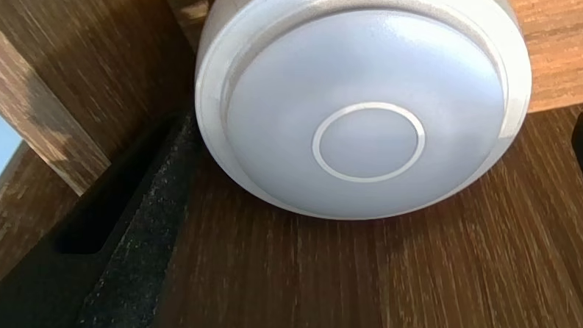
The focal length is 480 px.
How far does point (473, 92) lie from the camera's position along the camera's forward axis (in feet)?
0.309

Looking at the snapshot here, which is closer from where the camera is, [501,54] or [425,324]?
[501,54]

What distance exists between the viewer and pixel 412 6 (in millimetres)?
86

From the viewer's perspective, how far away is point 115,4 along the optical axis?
122 mm

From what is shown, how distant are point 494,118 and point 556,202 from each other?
0.069 meters

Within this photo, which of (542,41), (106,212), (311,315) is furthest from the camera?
(542,41)

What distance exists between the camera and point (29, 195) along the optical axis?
0.375 feet

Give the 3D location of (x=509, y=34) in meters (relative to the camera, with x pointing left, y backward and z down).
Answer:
(-0.045, -0.093, -0.027)

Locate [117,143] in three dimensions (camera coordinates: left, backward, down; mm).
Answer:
(38, -113, -5)

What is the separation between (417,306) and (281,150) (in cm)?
6.0

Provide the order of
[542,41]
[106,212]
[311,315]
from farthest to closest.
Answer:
[542,41] > [311,315] > [106,212]

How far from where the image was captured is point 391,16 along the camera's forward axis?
84mm

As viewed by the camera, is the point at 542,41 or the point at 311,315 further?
the point at 542,41

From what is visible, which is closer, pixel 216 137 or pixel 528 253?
pixel 216 137

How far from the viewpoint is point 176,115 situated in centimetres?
11.4

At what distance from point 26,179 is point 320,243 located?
0.074 meters

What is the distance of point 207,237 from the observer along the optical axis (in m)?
0.131

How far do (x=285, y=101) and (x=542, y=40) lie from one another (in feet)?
0.355

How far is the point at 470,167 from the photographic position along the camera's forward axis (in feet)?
0.355

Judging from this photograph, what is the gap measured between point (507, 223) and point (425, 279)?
3.6cm

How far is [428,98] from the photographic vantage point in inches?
3.72

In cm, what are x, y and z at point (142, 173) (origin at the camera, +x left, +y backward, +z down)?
(3.0, -10.1, 0.2)

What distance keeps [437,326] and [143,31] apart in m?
0.111
